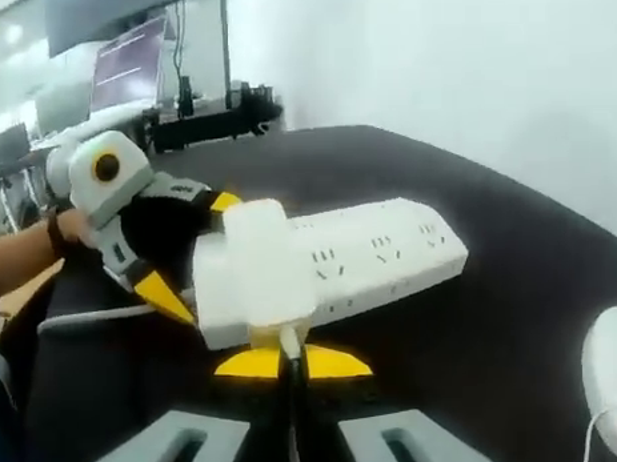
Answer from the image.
Estimate the distance that separates the surface at (63, 156) and the surface at (305, 381). Tell me briefly.
Answer:
Between the surface at (63, 156) and the surface at (305, 381), the distance is 24.7 centimetres.
what depth is the surface at (464, 156) at
Tell me briefly.
Answer:
The surface at (464, 156) sits 52.9 centimetres from the camera.
Can you tell how far the surface at (344, 332) is from the camera? Tell me briefly.
Answer:
The surface at (344, 332) is at a depth of 17.0 centimetres.
i need the depth for the surface at (63, 156)
Tell me briefly.
Answer:
The surface at (63, 156) sits 16.4 centimetres from the camera.
What is the distance between the surface at (344, 332) and the surface at (109, 195), measured point to point? Tell me briefly.
Answer:
Measured in 3D, the distance from the surface at (344, 332) to the surface at (109, 195) is 20.5 centimetres.
depth from camera for the surface at (305, 381)
Tell me briefly.
Answer:
The surface at (305, 381) has a depth from the camera of 8.3 centimetres.
